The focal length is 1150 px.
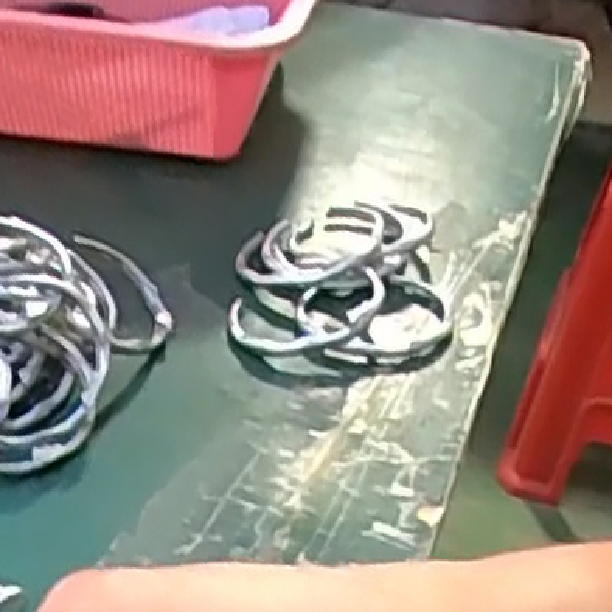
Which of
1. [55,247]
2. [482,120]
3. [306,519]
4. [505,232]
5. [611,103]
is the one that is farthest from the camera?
[611,103]

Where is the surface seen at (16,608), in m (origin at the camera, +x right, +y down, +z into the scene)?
(-0.089, 0.093, 0.348)

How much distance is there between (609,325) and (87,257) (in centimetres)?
100.8

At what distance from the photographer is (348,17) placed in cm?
74.1

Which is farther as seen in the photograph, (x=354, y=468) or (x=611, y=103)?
(x=611, y=103)

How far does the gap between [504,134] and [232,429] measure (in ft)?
0.96

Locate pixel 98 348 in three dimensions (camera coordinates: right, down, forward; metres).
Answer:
(-0.077, 0.016, 0.421)

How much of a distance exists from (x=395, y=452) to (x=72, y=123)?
10.16 inches

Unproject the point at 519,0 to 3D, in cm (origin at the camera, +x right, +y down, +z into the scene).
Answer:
(37.1, -53.2, 204.1)

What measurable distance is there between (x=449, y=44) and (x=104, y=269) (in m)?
0.33

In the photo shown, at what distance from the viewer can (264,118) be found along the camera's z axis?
61.7 centimetres

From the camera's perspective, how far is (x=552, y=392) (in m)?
1.42

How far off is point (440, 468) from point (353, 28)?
1.272 ft

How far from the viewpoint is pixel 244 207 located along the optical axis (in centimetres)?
61.4

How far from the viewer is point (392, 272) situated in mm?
511

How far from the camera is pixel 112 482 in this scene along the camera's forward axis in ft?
1.33

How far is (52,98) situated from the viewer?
0.56m

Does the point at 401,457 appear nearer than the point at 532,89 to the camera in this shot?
Yes

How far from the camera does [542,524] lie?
1466 millimetres

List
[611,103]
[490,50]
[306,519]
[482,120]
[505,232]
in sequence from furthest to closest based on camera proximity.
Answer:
[611,103] → [490,50] → [482,120] → [505,232] → [306,519]

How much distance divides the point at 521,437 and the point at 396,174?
0.93 m

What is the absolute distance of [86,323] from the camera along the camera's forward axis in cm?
42.6

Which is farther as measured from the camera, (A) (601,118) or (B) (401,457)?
(A) (601,118)
